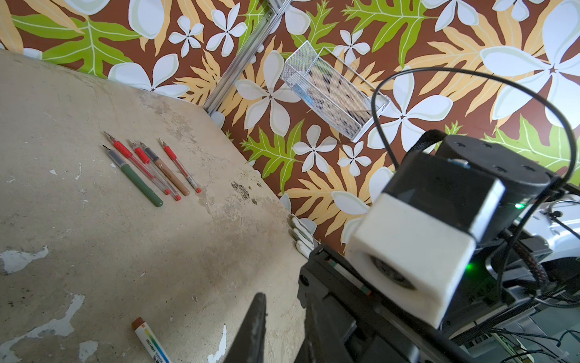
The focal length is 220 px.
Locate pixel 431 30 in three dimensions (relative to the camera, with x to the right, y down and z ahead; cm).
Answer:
(37.1, -37.0, 57.8)

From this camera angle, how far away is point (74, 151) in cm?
29.5

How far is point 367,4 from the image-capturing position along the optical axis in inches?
24.48

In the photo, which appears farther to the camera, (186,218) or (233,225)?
(233,225)

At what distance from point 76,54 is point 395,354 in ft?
2.116

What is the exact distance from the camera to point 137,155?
374 mm

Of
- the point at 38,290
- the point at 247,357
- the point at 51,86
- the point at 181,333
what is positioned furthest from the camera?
the point at 51,86

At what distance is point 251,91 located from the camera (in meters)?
0.769

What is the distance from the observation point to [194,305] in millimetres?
275

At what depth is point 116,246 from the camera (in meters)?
0.253

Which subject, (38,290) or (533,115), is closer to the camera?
(38,290)

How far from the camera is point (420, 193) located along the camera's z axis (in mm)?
72

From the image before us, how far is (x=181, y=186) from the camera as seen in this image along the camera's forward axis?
1.289 feet

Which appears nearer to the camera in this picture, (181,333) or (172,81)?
(181,333)

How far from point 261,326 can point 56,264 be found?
0.827 ft

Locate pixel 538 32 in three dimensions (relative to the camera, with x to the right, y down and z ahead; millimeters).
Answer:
(573, -321, 513)

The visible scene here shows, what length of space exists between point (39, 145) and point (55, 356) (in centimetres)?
23.6

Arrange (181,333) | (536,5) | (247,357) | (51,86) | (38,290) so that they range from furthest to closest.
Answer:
1. (536,5)
2. (51,86)
3. (181,333)
4. (38,290)
5. (247,357)

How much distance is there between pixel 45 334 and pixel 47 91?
0.342 meters

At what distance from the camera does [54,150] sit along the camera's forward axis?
27.5 cm

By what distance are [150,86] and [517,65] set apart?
3.034 feet

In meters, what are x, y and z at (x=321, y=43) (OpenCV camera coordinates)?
(0.096, -0.400, 0.674)

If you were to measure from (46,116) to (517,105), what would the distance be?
36.60 inches
